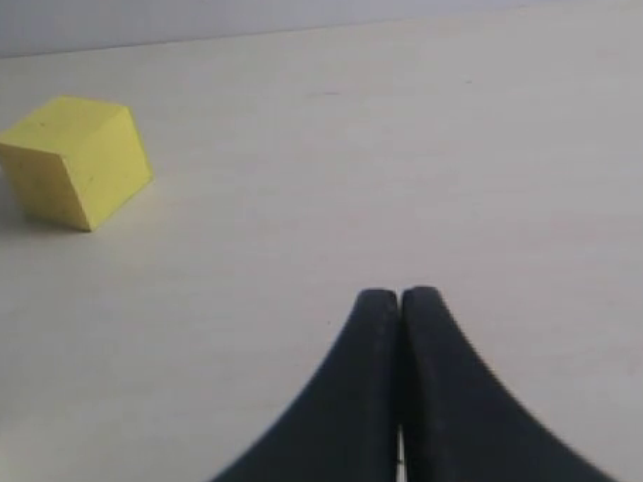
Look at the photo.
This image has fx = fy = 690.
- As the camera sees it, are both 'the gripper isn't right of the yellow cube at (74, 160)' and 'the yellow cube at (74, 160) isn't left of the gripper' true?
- no
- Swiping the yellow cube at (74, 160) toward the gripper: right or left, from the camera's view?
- right
